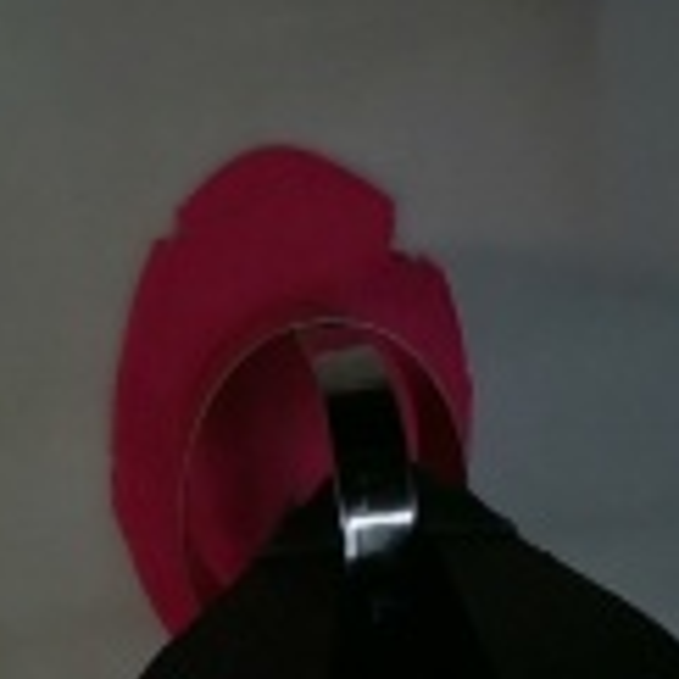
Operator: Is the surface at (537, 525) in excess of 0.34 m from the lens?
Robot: No.
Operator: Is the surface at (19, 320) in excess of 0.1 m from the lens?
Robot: Yes.
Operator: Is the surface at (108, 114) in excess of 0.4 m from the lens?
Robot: No.
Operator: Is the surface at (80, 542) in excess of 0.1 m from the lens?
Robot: Yes.
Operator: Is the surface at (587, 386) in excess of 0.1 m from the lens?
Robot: Yes.
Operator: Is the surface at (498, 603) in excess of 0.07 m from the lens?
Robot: Yes.
